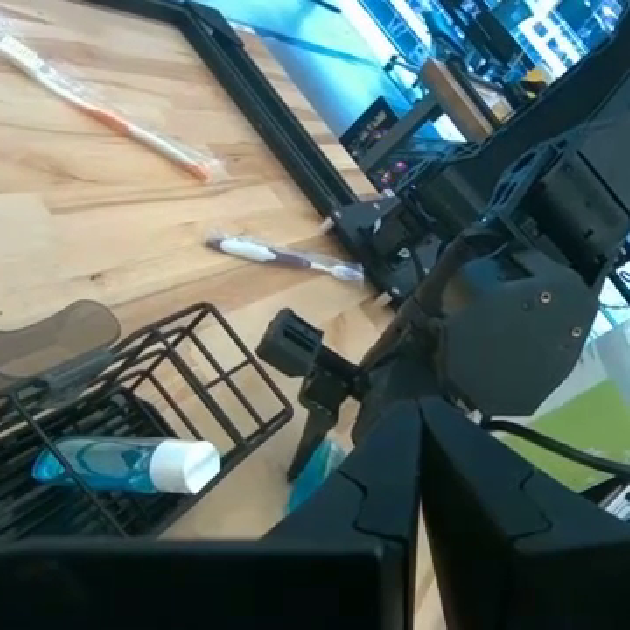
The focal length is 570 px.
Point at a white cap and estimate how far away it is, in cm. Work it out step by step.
Pixel: (182, 461)
Endpoints: (149, 466), (219, 466)
Size in pixels = 219 − 149 = 70 px
Real size ≈ 2.9 cm
Distance = focal length × real size ÷ size in pixels = 570 × 2.9 ÷ 70 = 23.6 cm
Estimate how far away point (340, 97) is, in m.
3.575
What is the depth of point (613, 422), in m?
0.437
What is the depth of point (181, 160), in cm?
52.0
